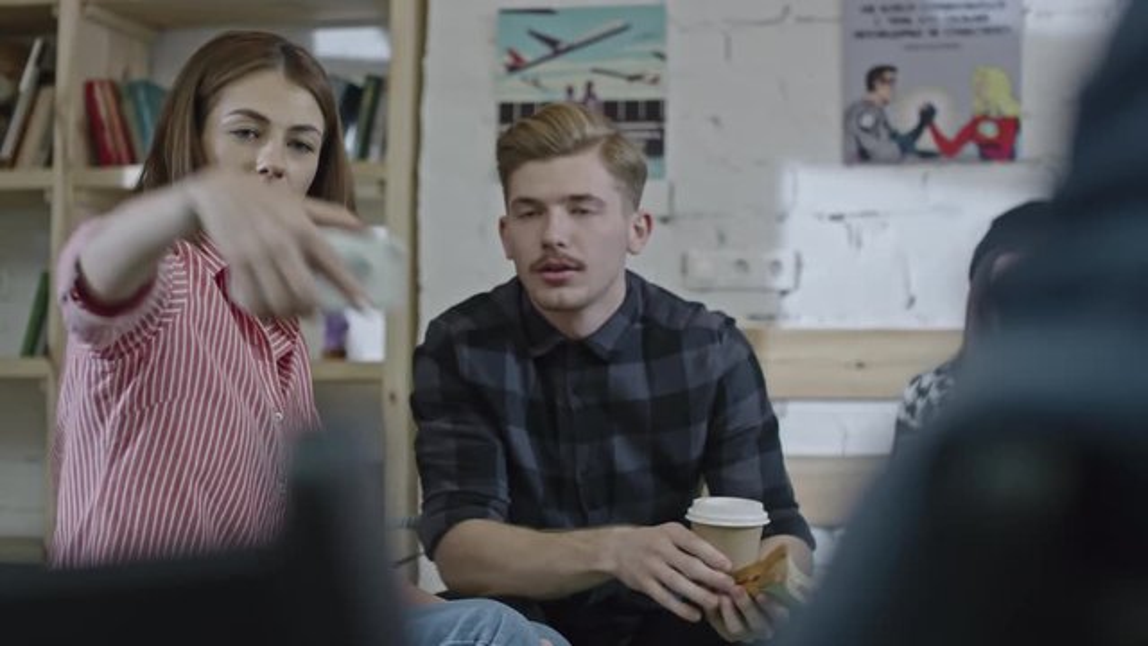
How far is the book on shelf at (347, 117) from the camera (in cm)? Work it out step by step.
Edges: (336, 76), (354, 158)
Real size ≈ 16.8 cm
Apparent size = √((354 − 336)² + (158 − 76)²) = 84 px
Focal length ≈ 1250 px
Depth = focal length × real size / apparent size = 1250 × 16.8 / 84 = 250.0 cm
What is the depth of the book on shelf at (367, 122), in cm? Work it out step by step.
Edges: (373, 75), (364, 160)
Real size ≈ 17.1 cm
Apparent size = √((373 − 364)² + (160 − 75)²) = 85 px
Depth = focal length × real size / apparent size = 1250 × 17.1 / 85 = 251.5 cm
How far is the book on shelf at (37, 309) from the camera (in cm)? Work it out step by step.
Edges: (48, 270), (27, 357)
Real size ≈ 19.0 cm
Apparent size = √((48 − 27)² + (357 − 270)²) = 89 px
Depth = focal length × real size / apparent size = 1250 × 19.0 / 89 = 266.9 cm
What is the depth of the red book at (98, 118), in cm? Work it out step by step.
Edges: (87, 80), (107, 166)
Real size ≈ 18.2 cm
Apparent size = √((107 − 87)² + (166 − 80)²) = 88 px
Depth = focal length × real size / apparent size = 1250 × 18.2 / 88 = 258.5 cm
